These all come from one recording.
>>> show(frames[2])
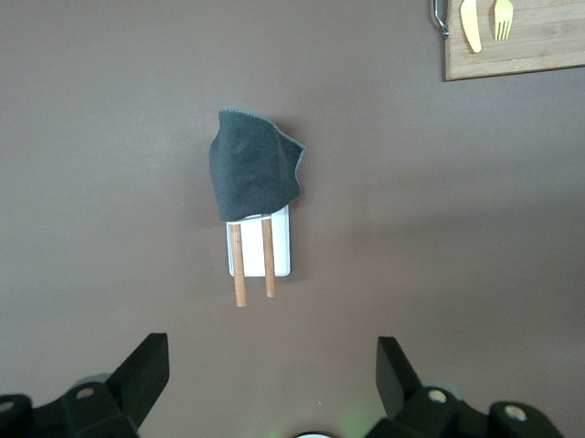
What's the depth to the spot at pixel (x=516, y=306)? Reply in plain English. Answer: Relative to the camera, the spot at pixel (x=516, y=306) sits at a depth of 24.5 inches.
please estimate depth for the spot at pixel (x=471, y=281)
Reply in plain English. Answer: The spot at pixel (x=471, y=281) appears at a camera distance of 24.2 inches.
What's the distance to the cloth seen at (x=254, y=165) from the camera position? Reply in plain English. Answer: From the lens, the cloth seen at (x=254, y=165) is about 18.5 inches away.
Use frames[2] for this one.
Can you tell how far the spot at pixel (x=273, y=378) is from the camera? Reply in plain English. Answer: From the lens, the spot at pixel (x=273, y=378) is about 25.9 inches away.
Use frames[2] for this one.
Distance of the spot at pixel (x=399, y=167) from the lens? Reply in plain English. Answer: The image puts the spot at pixel (x=399, y=167) at a depth of 22.9 inches.
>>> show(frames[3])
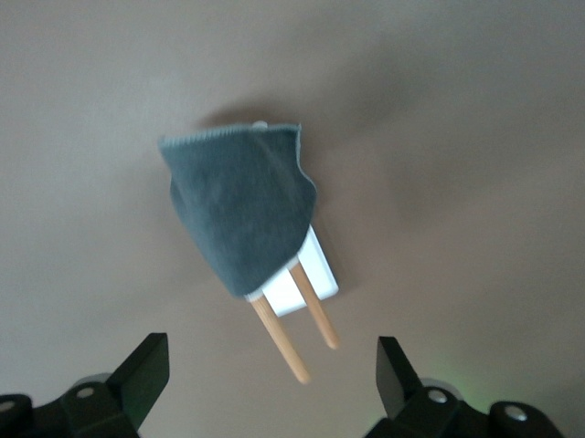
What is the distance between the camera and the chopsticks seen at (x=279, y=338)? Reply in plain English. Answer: The chopsticks seen at (x=279, y=338) appear at a camera distance of 13.5 inches.
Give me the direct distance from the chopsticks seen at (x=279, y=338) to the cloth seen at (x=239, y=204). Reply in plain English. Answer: The Euclidean distance from the chopsticks seen at (x=279, y=338) to the cloth seen at (x=239, y=204) measures 5.5 inches.
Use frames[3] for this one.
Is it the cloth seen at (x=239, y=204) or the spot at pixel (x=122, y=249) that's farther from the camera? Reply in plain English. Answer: Of the two, the cloth seen at (x=239, y=204) and the spot at pixel (x=122, y=249), the farther is the spot at pixel (x=122, y=249).
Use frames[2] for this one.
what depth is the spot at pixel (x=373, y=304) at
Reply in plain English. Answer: The z-distance from the camera to the spot at pixel (x=373, y=304) is 24.7 inches.
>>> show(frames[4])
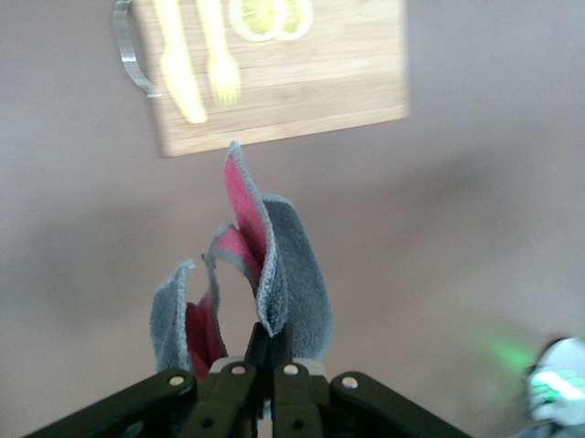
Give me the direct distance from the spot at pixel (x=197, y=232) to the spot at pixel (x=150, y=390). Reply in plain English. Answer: The segment joining the spot at pixel (x=197, y=232) and the spot at pixel (x=150, y=390) has a length of 13.7 inches.
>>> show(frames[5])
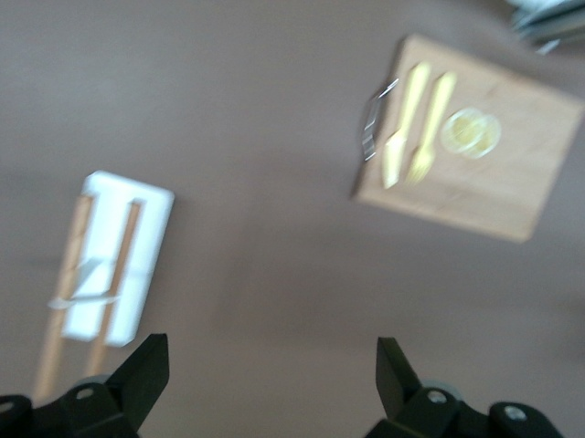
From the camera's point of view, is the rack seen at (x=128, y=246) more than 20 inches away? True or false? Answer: False
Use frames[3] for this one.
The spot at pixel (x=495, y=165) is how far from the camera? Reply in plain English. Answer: The spot at pixel (x=495, y=165) is at a depth of 16.8 inches.
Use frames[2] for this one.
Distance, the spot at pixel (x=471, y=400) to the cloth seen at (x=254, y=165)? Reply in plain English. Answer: From the spot at pixel (x=471, y=400) to the cloth seen at (x=254, y=165) it is 23.3 inches.
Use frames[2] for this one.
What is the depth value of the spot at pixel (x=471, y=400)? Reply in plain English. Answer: The camera sees the spot at pixel (x=471, y=400) at a depth of 25.9 inches.
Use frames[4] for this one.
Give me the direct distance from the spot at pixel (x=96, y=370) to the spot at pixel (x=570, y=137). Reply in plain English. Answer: The distance from the spot at pixel (x=96, y=370) to the spot at pixel (x=570, y=137) is 34.5 inches.
